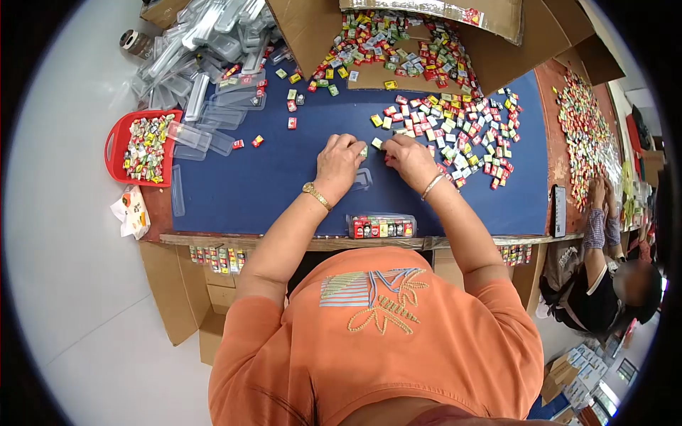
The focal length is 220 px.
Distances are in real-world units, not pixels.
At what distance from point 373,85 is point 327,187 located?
26.5cm

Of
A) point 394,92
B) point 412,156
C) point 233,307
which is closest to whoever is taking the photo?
point 233,307

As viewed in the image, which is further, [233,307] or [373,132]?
[373,132]

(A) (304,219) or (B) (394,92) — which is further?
(B) (394,92)

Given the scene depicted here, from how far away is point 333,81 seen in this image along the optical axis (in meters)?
0.421

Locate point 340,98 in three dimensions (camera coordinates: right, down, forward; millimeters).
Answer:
(3, -268, 429)

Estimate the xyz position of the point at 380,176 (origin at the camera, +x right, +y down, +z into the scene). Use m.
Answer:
(0.088, -0.092, 0.448)

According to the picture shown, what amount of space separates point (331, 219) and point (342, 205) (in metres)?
0.041

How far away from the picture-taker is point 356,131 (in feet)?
1.447

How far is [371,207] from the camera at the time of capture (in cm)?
45.9

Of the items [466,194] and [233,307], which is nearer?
[233,307]

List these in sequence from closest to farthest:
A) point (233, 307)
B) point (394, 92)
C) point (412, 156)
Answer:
point (233, 307) < point (412, 156) < point (394, 92)

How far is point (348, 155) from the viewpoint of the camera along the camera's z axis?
375mm

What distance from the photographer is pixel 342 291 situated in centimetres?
26.3

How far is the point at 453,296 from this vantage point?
23.4 centimetres

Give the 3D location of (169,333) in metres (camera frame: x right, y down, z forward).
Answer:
(-0.636, 0.426, 0.551)

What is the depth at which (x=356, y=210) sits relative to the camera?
464 millimetres

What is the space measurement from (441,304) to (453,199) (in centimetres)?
19.7

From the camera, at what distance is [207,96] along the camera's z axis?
421 millimetres

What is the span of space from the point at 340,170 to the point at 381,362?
30.9cm

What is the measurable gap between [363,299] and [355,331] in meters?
0.043

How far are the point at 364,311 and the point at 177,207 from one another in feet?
1.763

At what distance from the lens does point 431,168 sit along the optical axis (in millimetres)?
361
